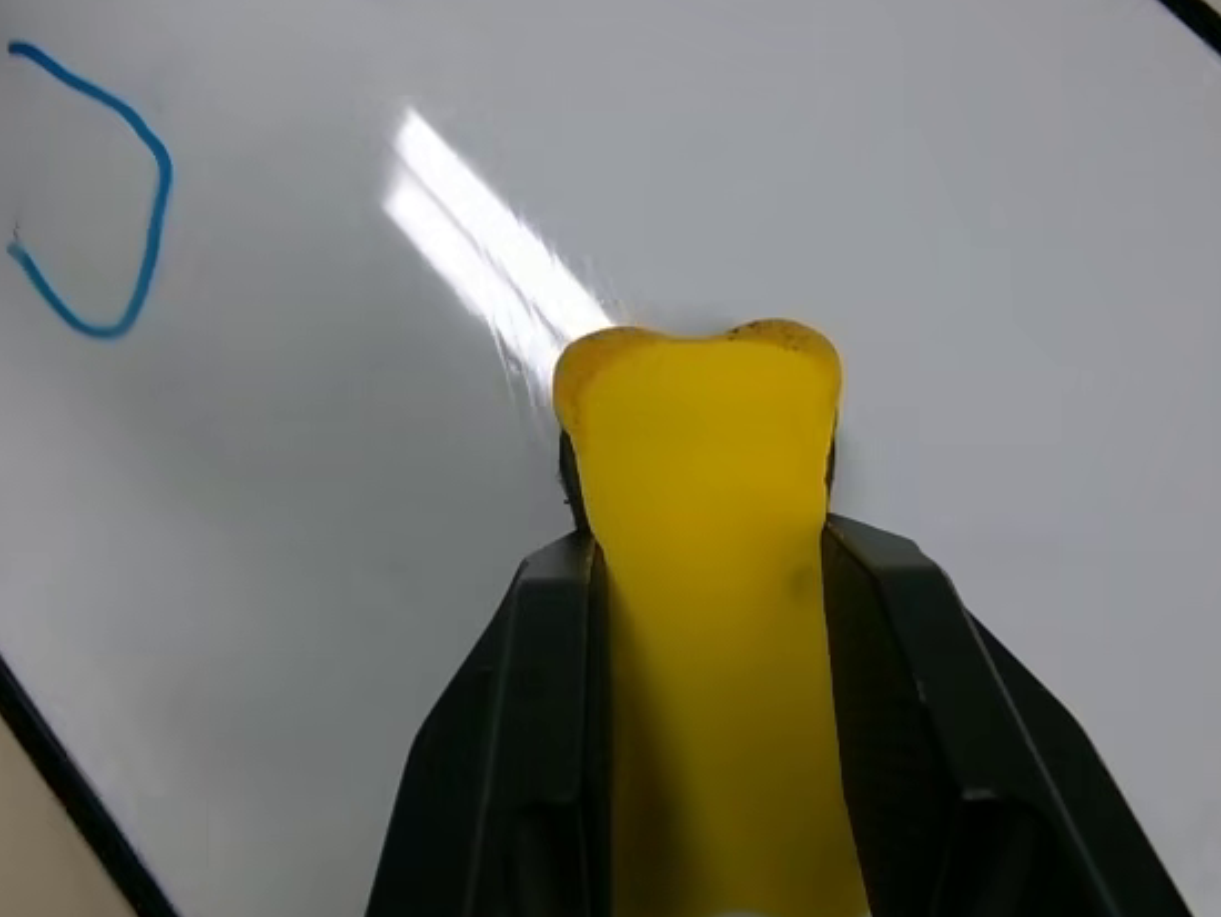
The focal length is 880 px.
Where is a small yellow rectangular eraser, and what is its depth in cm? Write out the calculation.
Pixel: (711, 613)
Edge pixels: (696, 338), (722, 913)
Span in the image = √((722 - 696)² + (913 - 338)²) = 576 px
Physical span ≈ 6.3 cm
Distance = focal length × physical span / span in the image = 880 × 6.3 / 576 = 9.6 cm
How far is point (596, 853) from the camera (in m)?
0.067
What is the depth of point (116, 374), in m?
0.137
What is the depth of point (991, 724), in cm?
6.6
